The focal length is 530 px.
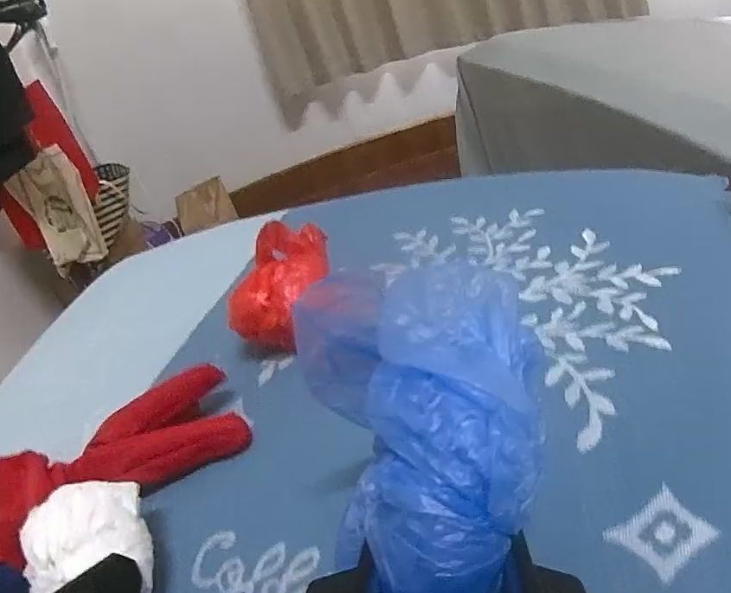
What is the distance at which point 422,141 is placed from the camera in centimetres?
212.1

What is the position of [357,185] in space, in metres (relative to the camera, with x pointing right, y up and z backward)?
(-0.039, 0.458, -2.162)

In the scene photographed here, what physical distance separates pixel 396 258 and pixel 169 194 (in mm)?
2049

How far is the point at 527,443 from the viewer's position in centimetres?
9.4

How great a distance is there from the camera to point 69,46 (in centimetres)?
171.2

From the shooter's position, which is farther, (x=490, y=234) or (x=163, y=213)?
(x=163, y=213)

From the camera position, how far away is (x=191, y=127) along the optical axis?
6.576 feet

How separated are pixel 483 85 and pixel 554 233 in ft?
3.982

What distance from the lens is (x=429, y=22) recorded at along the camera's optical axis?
1.860m

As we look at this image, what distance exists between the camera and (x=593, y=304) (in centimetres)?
22.0

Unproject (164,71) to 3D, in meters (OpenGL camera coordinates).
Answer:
(-0.805, 0.911, -1.868)

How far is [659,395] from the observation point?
0.543 feet

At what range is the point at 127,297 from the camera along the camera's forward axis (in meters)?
0.446

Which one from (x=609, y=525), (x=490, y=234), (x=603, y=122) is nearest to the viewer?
(x=609, y=525)

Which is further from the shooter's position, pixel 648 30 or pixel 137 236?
pixel 137 236

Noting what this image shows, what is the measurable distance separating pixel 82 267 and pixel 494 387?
1560mm

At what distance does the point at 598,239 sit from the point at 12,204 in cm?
141.3

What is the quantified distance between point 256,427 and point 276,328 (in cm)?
4.8

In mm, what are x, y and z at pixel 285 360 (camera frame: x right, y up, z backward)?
(-40, -31, -262)

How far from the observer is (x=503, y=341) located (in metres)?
0.106

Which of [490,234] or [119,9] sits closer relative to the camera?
[490,234]

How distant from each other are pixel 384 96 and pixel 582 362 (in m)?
2.023

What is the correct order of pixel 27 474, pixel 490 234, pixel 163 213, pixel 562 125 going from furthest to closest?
pixel 163 213
pixel 562 125
pixel 490 234
pixel 27 474
